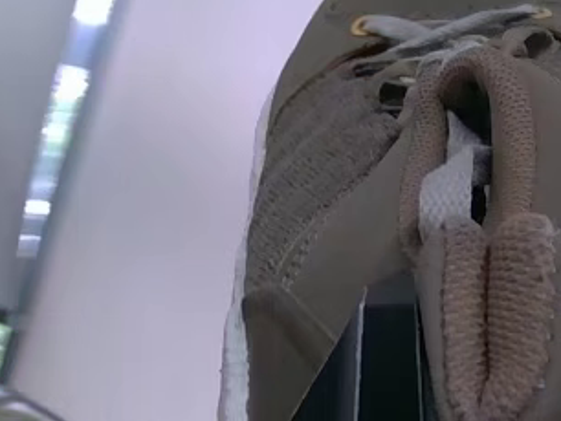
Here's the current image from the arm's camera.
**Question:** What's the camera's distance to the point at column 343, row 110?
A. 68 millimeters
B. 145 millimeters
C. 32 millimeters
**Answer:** B.

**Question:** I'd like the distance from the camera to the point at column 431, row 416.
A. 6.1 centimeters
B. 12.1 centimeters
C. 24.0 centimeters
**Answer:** A.

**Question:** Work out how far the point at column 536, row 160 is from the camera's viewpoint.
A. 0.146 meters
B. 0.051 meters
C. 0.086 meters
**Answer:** C.

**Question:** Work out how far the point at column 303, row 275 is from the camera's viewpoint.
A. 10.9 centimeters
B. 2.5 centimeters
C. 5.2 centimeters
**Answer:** A.

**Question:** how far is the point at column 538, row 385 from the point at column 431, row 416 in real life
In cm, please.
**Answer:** 1.0 centimeters

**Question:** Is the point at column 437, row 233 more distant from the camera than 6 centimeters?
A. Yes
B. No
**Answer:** A.

